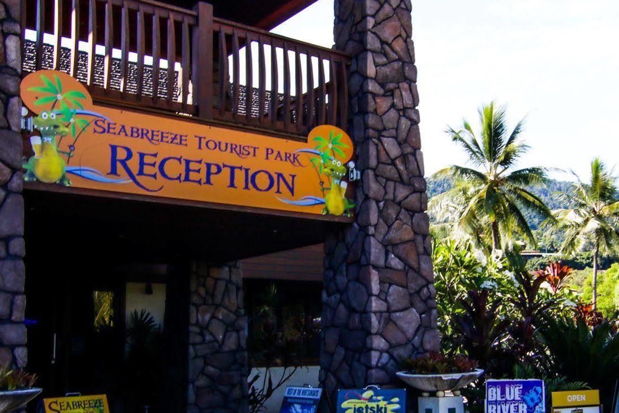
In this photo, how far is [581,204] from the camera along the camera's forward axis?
4080cm

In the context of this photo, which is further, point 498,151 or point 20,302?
point 498,151

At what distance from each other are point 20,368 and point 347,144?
4050mm

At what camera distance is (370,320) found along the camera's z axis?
781 centimetres

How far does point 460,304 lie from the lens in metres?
10.1

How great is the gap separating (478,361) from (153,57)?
5225 millimetres

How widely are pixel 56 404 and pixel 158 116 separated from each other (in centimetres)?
278

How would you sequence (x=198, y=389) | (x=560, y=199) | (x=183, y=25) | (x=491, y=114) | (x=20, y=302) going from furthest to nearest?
(x=560, y=199) > (x=491, y=114) > (x=198, y=389) > (x=183, y=25) > (x=20, y=302)

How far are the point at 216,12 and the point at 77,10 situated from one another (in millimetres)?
4265

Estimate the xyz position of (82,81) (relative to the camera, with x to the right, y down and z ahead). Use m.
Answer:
(-2.14, -1.18, 7.47)

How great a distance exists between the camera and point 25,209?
739 cm

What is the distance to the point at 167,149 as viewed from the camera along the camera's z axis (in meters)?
7.31

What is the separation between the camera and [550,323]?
9.47m

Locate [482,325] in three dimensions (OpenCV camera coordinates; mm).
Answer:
(2175, 1490, 9255)

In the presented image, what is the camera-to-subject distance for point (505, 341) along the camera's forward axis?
9786 mm

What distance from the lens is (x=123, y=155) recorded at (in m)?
7.07

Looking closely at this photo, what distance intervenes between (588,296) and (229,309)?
94.3 ft

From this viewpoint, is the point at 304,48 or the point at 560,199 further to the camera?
the point at 560,199

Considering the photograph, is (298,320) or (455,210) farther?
(455,210)

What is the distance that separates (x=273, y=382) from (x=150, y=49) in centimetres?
575

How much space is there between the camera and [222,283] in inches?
442

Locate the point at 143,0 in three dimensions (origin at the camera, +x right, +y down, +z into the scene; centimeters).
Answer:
(-160, -198, 766)

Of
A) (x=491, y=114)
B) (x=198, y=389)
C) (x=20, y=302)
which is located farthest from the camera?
(x=491, y=114)
